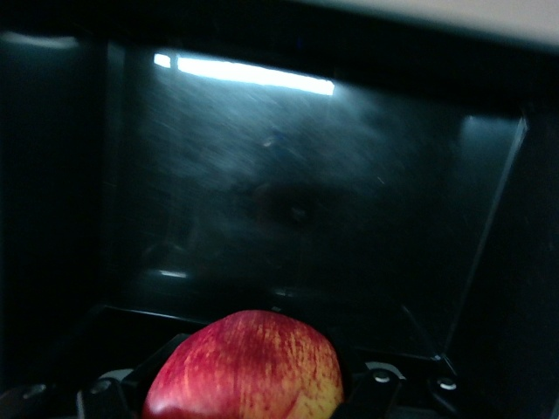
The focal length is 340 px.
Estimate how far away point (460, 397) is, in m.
0.098
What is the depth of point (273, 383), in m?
0.104
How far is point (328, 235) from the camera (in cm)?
27.4
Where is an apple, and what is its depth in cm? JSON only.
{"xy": [258, 364], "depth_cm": 10.9}
